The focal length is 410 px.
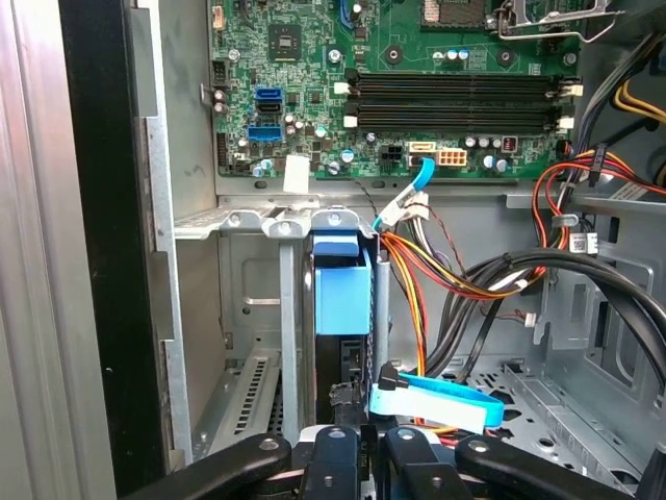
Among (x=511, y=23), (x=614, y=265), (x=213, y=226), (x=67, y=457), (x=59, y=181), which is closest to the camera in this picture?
(x=213, y=226)

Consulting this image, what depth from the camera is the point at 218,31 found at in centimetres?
27.0

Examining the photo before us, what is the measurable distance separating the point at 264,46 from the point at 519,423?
0.977ft

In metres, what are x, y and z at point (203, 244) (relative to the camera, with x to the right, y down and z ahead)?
(-0.085, -0.007, 0.270)

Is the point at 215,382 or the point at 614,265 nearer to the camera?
the point at 614,265

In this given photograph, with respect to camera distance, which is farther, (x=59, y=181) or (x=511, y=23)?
(x=59, y=181)

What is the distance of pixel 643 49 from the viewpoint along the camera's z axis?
26.5 centimetres

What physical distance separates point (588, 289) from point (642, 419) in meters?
0.08

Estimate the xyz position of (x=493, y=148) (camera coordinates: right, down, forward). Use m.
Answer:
(0.112, -0.074, 0.285)

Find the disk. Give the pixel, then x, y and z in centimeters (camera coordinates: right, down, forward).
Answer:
(342, 297), at (0.4, 1.6, 15.8)

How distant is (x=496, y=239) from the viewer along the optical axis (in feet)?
1.03

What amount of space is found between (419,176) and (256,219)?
4.98 inches

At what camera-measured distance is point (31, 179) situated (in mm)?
300

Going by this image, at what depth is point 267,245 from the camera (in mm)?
313

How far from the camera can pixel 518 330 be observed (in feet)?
1.08

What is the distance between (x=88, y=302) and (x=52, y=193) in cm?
8.6

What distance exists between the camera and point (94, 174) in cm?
13.0

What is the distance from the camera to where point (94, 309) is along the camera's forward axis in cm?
13.9

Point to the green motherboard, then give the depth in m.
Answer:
[395,94], 0.276 m
